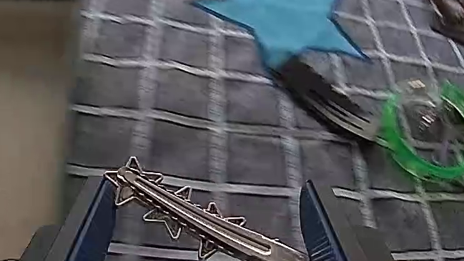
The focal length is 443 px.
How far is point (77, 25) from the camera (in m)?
0.24
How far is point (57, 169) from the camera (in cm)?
21.1
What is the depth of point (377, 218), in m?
0.23
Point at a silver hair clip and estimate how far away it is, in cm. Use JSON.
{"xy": [206, 222], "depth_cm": 11.7}
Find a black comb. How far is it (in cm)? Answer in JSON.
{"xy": [320, 96], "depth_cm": 27.5}
